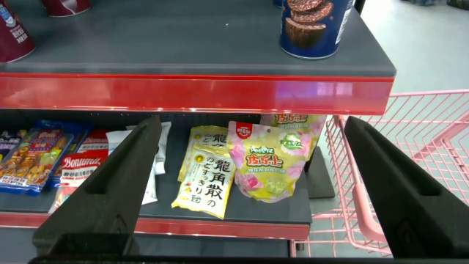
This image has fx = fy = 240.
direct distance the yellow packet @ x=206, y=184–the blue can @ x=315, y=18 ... 0.465 m.
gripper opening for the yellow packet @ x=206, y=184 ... 0.118 m.
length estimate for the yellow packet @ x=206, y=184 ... 0.181 m.
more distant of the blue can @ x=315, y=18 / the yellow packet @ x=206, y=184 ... The yellow packet.
